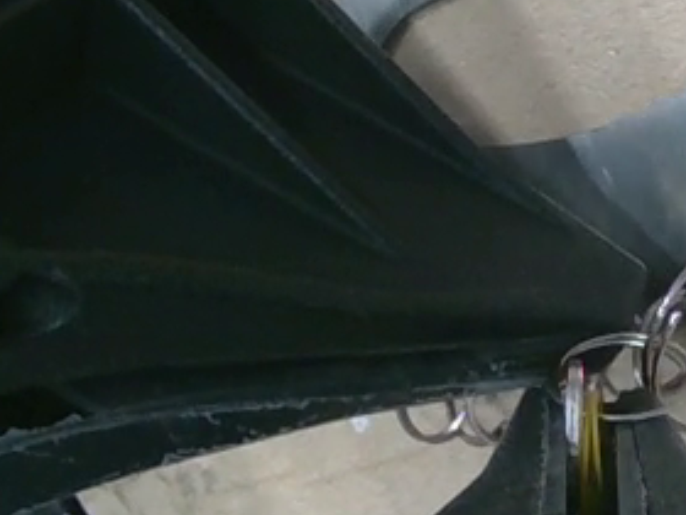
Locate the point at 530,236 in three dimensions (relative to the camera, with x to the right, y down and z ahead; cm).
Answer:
(2.5, -0.3, 14.4)

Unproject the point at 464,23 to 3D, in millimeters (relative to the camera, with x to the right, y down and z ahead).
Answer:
(21, -40, 180)

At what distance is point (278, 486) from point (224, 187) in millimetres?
118

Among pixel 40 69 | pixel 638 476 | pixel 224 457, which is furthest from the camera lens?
pixel 224 457

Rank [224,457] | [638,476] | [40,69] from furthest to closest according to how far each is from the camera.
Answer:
1. [224,457]
2. [40,69]
3. [638,476]

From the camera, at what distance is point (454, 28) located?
0.596 feet

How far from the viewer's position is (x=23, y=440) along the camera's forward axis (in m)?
0.124

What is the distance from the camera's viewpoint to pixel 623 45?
0.161m

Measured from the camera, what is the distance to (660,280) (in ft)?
0.527

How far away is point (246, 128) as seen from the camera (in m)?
0.134

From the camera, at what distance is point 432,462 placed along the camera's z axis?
8.14 inches

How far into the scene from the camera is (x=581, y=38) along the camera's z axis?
165 millimetres

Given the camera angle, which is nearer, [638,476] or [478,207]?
[638,476]

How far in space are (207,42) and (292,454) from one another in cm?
11.0

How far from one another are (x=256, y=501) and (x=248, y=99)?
0.131 m

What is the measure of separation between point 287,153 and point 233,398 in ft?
0.097

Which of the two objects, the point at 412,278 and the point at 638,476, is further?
the point at 412,278

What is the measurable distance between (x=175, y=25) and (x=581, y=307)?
6.5 cm

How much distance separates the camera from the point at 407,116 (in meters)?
0.148

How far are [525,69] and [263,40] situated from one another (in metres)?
0.046

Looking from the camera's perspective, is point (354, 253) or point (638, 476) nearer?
point (638, 476)

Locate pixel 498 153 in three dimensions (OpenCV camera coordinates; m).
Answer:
(0.026, -0.018, 0.181)

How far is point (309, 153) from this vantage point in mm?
142
